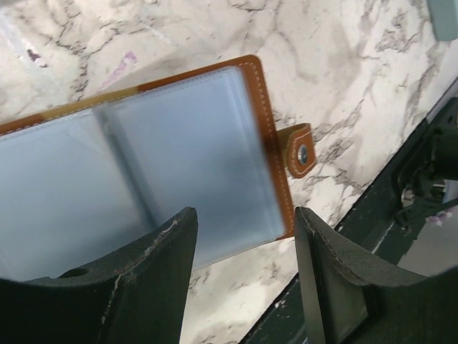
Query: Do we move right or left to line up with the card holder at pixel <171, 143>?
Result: left
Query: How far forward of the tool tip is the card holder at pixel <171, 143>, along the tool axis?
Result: 23 millimeters
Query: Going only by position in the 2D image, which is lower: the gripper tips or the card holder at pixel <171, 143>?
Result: the gripper tips
